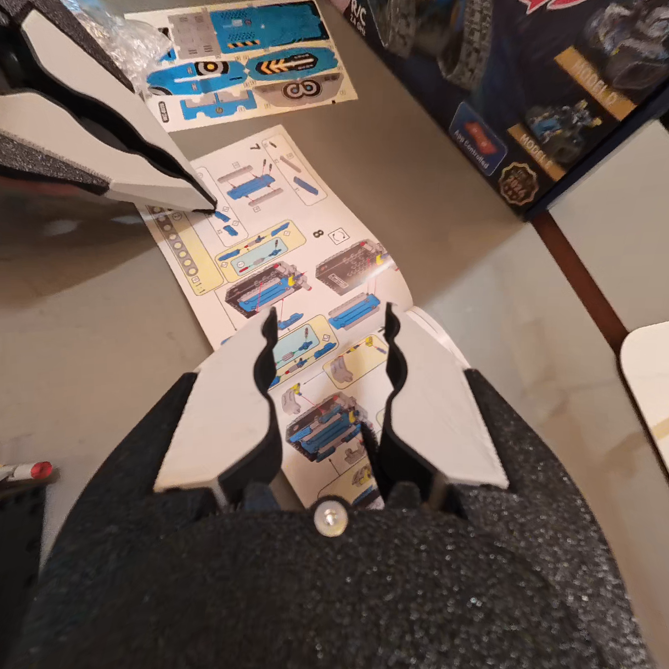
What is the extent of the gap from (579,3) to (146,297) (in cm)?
27.8

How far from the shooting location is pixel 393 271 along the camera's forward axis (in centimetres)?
18.9

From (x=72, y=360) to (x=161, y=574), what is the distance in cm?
18.7

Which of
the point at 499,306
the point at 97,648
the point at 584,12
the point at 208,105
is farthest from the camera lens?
the point at 208,105

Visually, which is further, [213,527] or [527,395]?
[527,395]

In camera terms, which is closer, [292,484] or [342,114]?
[292,484]

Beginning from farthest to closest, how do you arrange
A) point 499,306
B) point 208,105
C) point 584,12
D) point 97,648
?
point 208,105 > point 499,306 > point 584,12 > point 97,648

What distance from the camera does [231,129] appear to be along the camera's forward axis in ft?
0.741

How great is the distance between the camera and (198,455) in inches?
2.61

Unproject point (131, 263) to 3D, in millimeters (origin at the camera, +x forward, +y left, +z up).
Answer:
(193, 136, 48)

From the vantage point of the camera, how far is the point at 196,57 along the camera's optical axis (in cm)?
24.1

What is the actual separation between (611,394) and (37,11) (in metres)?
0.375

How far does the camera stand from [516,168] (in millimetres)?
205

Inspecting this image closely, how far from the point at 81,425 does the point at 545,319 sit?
0.309 meters

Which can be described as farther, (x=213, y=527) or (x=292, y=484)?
(x=292, y=484)

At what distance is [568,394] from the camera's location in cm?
19.3

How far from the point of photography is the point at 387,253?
0.624ft

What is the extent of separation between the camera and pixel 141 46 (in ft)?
0.676

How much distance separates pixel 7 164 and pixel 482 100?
0.876 feet

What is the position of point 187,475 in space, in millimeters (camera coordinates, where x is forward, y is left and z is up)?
(62, 32, -31)

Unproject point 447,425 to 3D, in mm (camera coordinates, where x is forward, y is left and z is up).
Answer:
(73, -29, -23)

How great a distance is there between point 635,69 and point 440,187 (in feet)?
0.363

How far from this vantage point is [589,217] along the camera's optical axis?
0.231m
